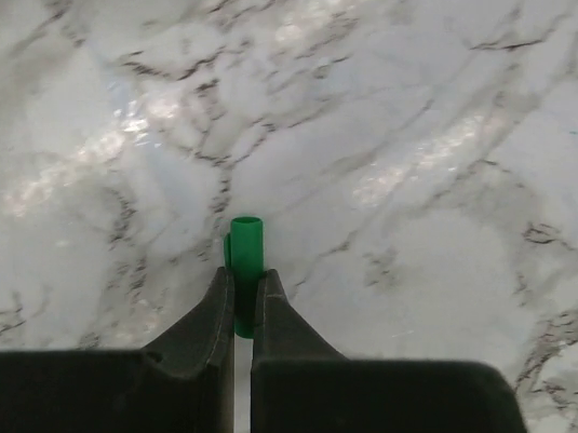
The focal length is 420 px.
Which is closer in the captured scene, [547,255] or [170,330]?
[170,330]

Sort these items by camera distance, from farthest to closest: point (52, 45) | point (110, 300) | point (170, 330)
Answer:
point (110, 300) > point (52, 45) > point (170, 330)

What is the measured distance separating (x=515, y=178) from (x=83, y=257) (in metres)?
0.156

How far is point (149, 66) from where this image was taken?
132 mm

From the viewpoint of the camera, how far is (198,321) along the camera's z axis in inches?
3.64

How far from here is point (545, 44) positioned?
14.6 centimetres

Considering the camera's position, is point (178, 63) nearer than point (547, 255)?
Yes

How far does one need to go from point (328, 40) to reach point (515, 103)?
0.069 meters

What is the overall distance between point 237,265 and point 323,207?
3.6cm

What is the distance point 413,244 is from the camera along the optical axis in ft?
0.515

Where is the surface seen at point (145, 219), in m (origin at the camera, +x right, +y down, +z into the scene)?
(-0.049, 0.001, 0.143)

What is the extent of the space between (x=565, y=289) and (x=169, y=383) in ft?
0.578

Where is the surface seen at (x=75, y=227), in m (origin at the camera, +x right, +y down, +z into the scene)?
(-0.073, 0.004, 0.141)

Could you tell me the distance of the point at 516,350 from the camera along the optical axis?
0.173m

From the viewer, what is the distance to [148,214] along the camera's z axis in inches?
5.62

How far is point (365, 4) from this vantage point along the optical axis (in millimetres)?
136

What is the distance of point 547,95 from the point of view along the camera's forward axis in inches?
5.91

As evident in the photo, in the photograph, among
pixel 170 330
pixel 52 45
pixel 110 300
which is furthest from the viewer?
pixel 110 300

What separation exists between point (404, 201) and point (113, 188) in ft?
0.330

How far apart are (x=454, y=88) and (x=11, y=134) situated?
0.147 m

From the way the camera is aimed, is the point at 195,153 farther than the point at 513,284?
No

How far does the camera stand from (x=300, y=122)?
0.142 meters

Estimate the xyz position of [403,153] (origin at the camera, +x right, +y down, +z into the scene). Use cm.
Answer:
(3.9, -2.2, 14.9)
